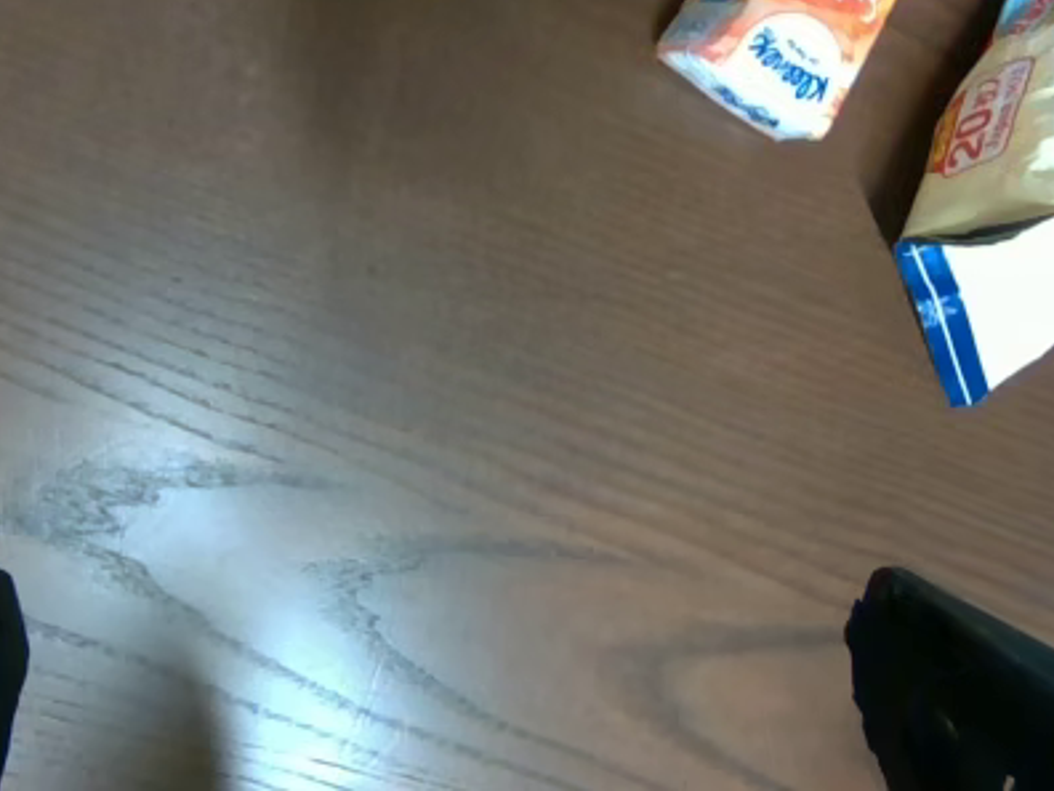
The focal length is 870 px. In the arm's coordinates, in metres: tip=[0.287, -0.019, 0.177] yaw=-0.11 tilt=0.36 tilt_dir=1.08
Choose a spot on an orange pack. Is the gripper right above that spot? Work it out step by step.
Orange pack: pixel (770, 35)
Spot straight below the gripper: (343, 351)
Gap right in the picture ≈ 0.120 m
Gap up in the picture ≈ 0.096 m
Picture right, in the arm's axes = (cos(yaw), sin(yaw)) = (cos(-0.11), sin(-0.11)) = (0.994, -0.110)
Picture up, in the arm's axes = (-sin(yaw), cos(yaw)) = (0.110, 0.994)
Move = gap right · picture right + gap up · picture up = 0.120 · (0.994, -0.110) + 0.096 · (0.110, 0.994) = (0.130, 0.082) m
Goal = tip + move = (0.287, -0.019) + (0.130, 0.082) = (0.417, 0.063) m
Distance to move = √(0.130² + 0.082²) = 0.154 m
Lined up (within 0.02 m)? 0.154 ≥ 0.02, so no
